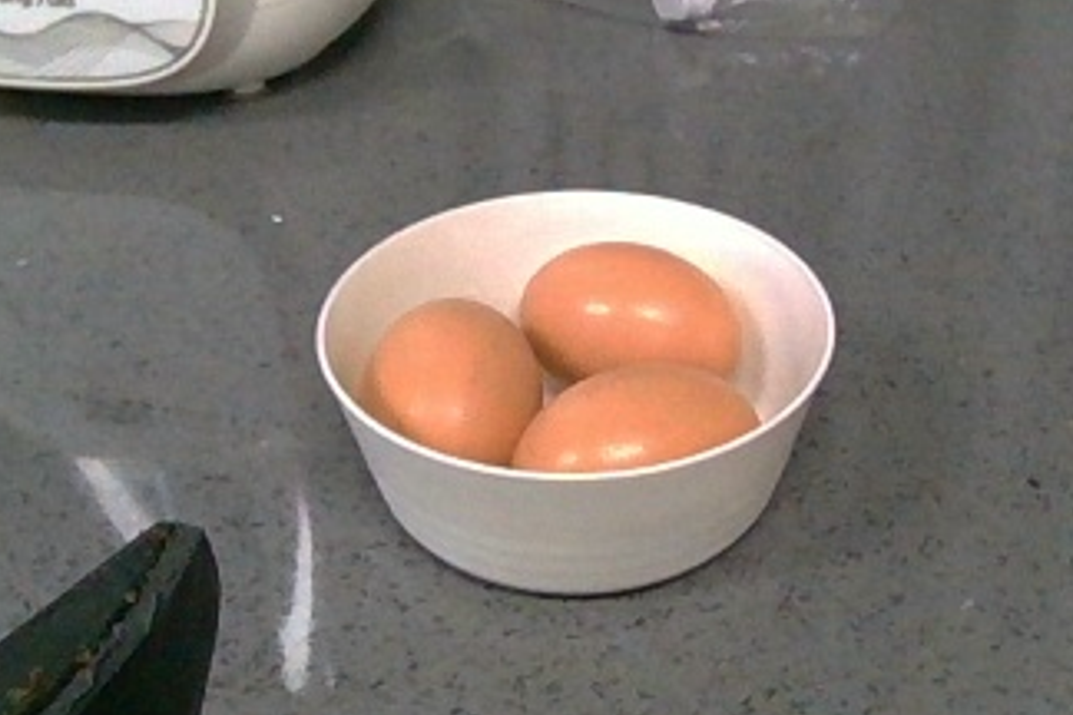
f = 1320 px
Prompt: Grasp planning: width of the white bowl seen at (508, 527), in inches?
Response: My estimate is 4.3 in.

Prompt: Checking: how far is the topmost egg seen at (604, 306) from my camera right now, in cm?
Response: The depth is 32.8 cm.

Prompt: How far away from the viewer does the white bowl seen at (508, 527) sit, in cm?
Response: Maybe 27.3 cm.

